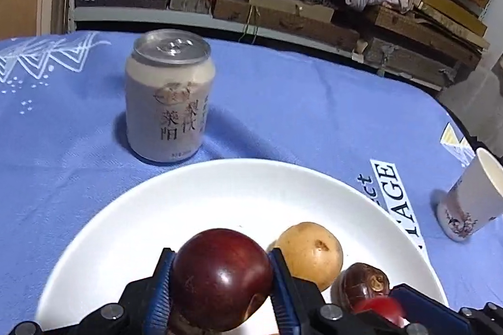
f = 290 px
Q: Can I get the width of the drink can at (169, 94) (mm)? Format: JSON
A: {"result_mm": 60}
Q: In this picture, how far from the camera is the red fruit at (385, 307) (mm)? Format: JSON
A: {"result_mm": 125}
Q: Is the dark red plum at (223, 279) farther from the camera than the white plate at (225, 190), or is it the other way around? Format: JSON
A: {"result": "white plate"}
